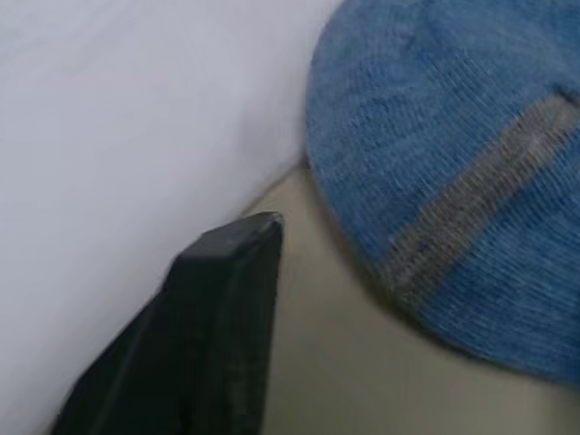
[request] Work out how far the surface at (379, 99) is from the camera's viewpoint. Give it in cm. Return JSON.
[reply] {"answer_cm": 9.7}
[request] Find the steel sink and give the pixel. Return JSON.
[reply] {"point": null}
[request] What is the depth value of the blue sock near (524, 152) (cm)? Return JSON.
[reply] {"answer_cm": 8.8}
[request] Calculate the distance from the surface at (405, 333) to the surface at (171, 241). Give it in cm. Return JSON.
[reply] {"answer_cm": 3.8}
